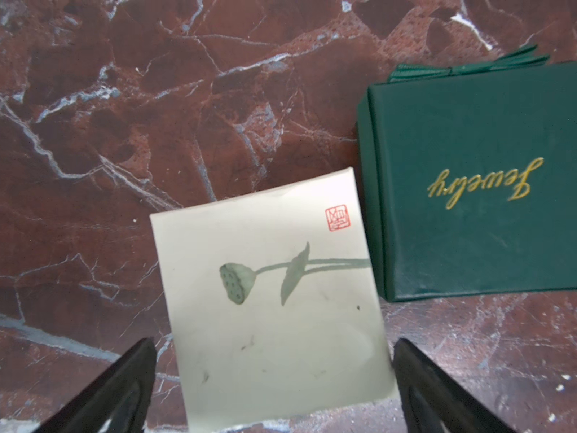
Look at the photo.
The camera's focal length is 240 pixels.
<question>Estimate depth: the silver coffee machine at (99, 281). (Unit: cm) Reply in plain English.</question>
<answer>No silver coffee machine in view, so I can't say.</answer>
<question>Am I right that the spot at pixel (82, 92) is closer to the camera than the closed pale box at (268, 269), or not? True or false?</question>
<answer>false</answer>
